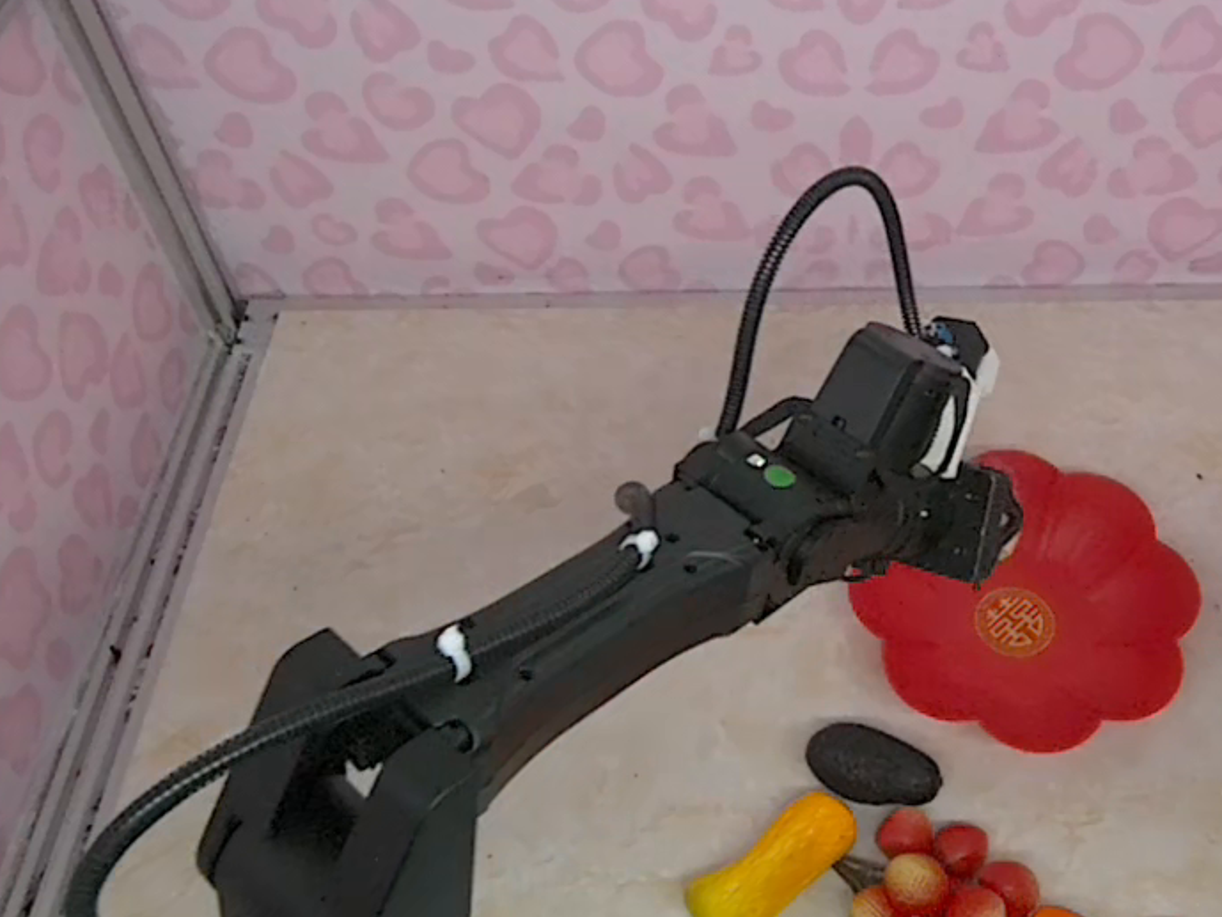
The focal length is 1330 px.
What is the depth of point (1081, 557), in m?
1.047
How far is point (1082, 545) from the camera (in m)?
1.047
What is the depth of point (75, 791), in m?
0.974
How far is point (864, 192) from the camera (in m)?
0.706
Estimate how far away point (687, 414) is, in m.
1.152
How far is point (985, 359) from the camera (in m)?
0.793
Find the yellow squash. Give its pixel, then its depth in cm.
(733, 896), 84.1 cm
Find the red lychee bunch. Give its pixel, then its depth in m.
(935, 916), 0.796 m
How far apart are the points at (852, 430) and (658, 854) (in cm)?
39.2
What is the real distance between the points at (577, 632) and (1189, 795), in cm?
56.6
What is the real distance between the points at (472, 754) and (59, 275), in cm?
75.0
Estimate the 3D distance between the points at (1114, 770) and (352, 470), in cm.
65.8
